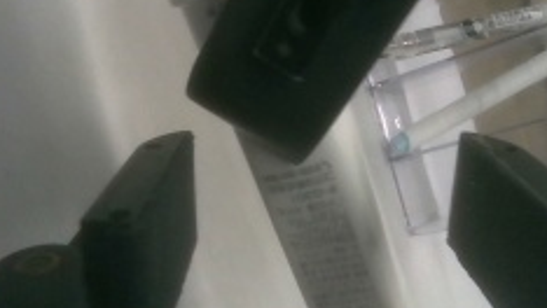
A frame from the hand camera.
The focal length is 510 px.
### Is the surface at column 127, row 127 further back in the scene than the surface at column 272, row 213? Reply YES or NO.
YES

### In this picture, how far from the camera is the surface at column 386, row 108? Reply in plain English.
Its depth is about 27.3 centimetres.

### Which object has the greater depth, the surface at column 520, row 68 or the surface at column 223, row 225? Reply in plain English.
The farther one is the surface at column 520, row 68.

